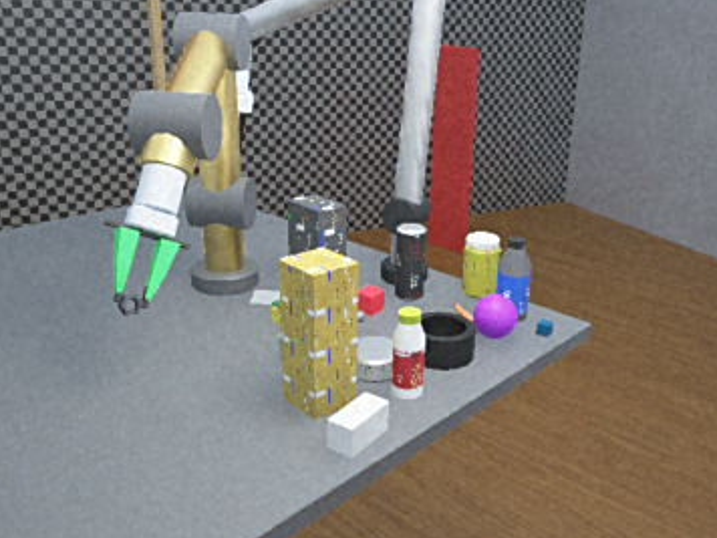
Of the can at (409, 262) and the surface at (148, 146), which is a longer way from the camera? the can at (409, 262)
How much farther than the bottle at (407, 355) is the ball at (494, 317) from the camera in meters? 0.16 m
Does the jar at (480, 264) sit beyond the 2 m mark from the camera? nope
